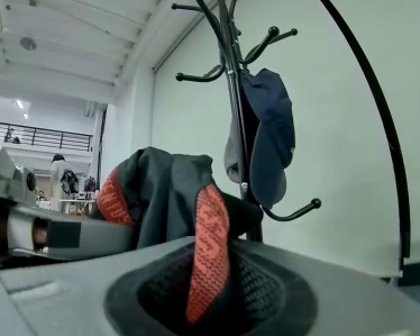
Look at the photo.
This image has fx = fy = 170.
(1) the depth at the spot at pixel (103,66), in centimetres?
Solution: It's 203.4 cm away.
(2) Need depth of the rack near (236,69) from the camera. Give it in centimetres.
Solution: The rack near (236,69) sits about 32.4 cm away.
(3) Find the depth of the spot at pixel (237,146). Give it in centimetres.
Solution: The spot at pixel (237,146) sits about 31.7 cm away.
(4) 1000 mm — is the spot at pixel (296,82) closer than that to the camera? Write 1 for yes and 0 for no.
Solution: 1
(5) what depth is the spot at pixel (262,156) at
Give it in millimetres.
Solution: Around 239 mm.
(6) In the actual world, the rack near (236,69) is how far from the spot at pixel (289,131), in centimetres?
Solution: About 18.7 cm apart.
